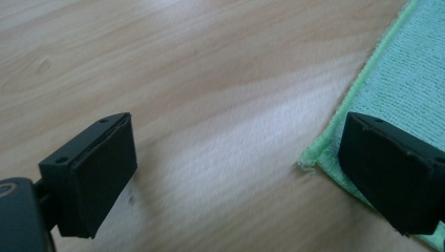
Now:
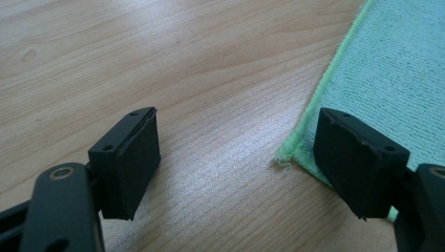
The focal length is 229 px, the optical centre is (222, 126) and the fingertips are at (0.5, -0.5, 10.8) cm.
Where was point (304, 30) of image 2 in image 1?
[337, 39]
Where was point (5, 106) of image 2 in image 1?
[22, 122]
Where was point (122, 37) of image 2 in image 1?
[137, 45]
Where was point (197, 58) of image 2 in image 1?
[216, 71]
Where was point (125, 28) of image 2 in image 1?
[140, 35]
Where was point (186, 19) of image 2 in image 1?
[205, 25]
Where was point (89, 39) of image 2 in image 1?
[104, 48]
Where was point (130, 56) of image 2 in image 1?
[145, 68]
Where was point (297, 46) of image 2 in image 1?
[327, 58]
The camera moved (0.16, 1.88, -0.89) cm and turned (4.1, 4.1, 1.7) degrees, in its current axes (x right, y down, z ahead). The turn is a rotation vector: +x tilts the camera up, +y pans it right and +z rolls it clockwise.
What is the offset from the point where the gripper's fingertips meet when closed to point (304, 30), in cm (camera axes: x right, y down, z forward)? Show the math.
In image 1: (337, 39)
Lens distortion: small
Without the rotation = (337, 39) rotated by (-4.1, -4.1, -1.7) degrees = (312, 57)
Disparity in y = 57 − 30 = 27 px
Pixels from centre = 57 − 126 = -69 px
Depth = (focal length × move down − pixels from centre × move ahead) / disparity = (229 × 1.88 − (-69) × (-0.89)) / 27 = (430.52 − 61.41) / 27 = 369.11 / 27 = 13.7 cm
Right of the camera = (x − centre x) × depth / focal length = (304 − 222) × 13.7 / 229 = 4.9 cm
Down from the camera = (y − centre y) × depth / focal length = (30 − 126) × 13.7 / 229 = -5.7 cm
Offset = (right, down, depth) − fingertips = (4.9, -5.7, 13.7) − (0.5, -0.5, 10.8) = (4.4, -5.2, 2.9) cm
Would closing now pinch that exact spot? no
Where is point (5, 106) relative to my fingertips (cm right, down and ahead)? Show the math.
In image 1: (22, 122)
Lens distortion: small
Without the rotation = (22, 122) rotated by (-4.1, -4.1, -1.7) degrees = (-9, 145)
Disparity in y = 145 − 106 = 39 px
Pixels from centre = 145 − 126 = 19 px
Depth = (focal length × move down − pixels from centre × move ahead) / disparity = (229 × 1.88 − 19 × (-0.89)) / 39 = (430.52 − (-16.91)) / 39 = 447.43 / 39 = 11.5 cm
Right of the camera = (x − centre x) × depth / focal length = (5 − 222) × 11.5 / 229 = -10.9 cm
Down from the camera = (y − centre y) × depth / focal length = (106 − 126) × 11.5 / 229 = -1.0 cm
Offset = (right, down, depth) − fingertips = (-10.9, -1.0, 11.5) − (0.5, -0.5, 10.8) = (-11.4, -0.5, 0.7) cm
Would closing now pinch that exact spot? no
